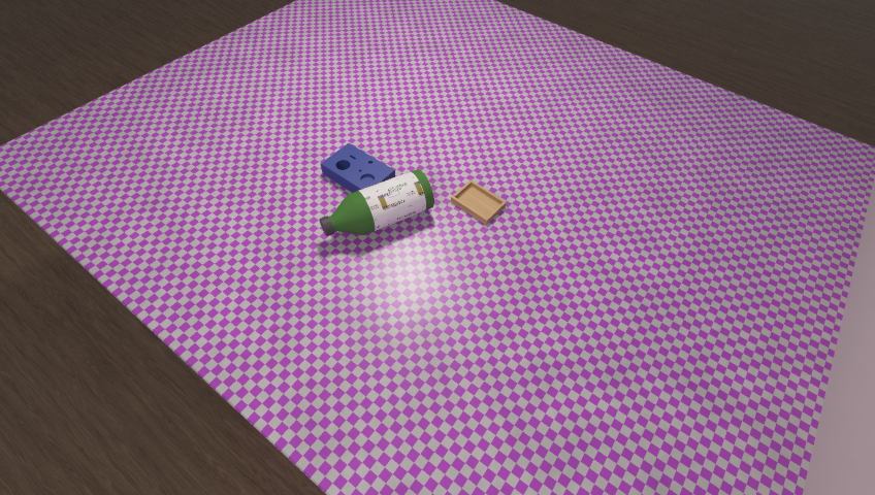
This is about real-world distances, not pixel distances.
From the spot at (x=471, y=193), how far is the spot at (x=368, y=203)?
19.6 cm
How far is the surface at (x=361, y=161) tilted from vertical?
90°
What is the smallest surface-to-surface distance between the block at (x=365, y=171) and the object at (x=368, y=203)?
1.0 cm
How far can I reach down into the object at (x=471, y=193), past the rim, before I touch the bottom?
0.8 cm
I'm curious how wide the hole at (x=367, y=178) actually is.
2.4 cm
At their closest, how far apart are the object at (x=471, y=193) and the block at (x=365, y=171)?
10.9 cm
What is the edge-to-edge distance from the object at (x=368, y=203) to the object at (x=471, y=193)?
4.2 cm
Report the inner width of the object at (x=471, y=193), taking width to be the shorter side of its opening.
4.7 cm
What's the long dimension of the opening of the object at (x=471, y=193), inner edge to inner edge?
6.9 cm
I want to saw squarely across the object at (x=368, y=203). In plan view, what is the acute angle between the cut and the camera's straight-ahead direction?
30°
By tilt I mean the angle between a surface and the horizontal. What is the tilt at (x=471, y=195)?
1°
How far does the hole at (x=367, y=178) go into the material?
0.6 cm
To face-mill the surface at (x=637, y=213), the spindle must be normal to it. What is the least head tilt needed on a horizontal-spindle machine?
90°
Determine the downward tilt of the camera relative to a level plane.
54°
